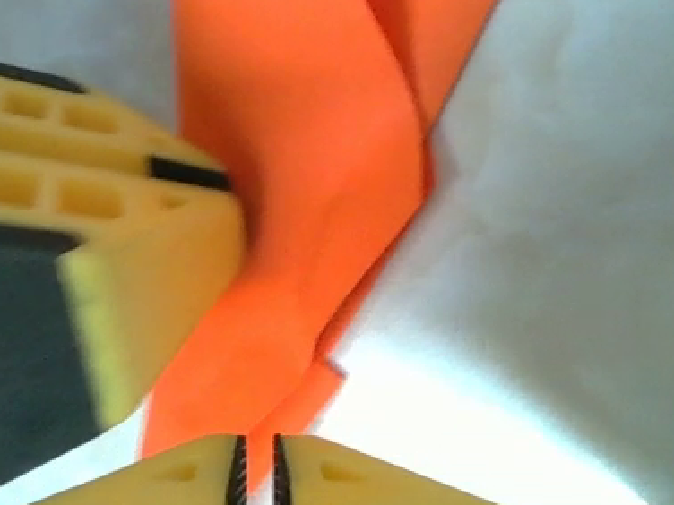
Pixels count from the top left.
Up or down in my own frame, to aim at the plane at <328, 34>? Answer: Up
How far must I push the gripper forward so the fingertips line up with the plane at <328, 34>? Answer: 0.046 m
sideways move needed to align with the plane at <328, 34>? Answer: 0.011 m to the right
